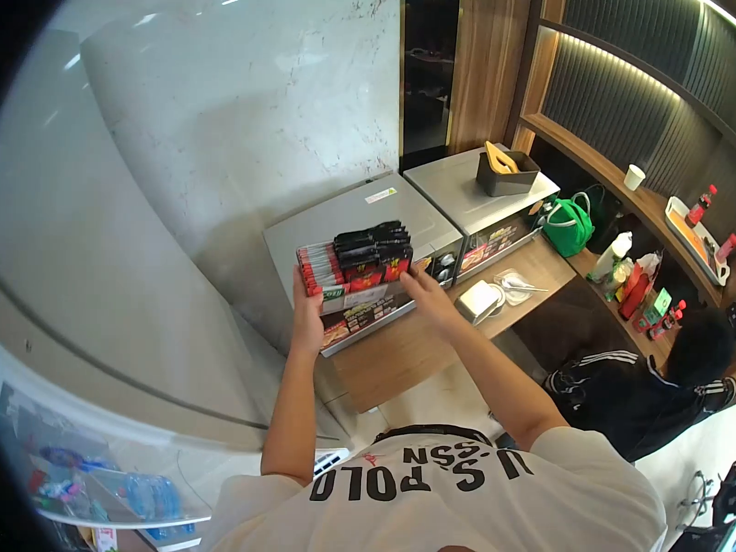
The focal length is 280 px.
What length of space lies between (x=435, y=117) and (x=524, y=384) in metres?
1.816

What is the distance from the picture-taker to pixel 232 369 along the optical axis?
0.568 meters

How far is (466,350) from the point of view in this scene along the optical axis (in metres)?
0.428

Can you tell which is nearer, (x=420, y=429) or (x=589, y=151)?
(x=420, y=429)

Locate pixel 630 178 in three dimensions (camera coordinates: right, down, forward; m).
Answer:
(0.864, -0.332, 0.588)

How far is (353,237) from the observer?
0.498m

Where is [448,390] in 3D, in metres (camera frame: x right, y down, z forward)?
(0.437, 0.644, 1.434)

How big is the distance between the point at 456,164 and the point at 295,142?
58.7cm

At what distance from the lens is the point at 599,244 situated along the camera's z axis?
0.958m

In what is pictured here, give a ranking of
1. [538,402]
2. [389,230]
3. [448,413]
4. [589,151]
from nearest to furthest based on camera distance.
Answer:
[538,402] → [389,230] → [589,151] → [448,413]

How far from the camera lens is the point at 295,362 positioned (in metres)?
0.437

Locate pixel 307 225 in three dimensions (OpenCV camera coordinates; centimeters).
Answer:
(-47.8, -39.5, 216.8)

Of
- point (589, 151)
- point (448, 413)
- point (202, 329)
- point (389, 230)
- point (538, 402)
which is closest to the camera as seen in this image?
point (538, 402)

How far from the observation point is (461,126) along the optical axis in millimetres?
898

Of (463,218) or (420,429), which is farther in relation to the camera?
(463,218)

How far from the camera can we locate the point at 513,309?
2.920ft

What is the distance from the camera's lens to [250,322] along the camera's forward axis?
1.083 metres

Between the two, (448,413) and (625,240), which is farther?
(448,413)

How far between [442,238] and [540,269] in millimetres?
525

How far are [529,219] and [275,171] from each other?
85.9 cm

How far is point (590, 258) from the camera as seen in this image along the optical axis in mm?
983

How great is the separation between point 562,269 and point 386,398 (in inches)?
34.14

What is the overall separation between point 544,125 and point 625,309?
82.3cm
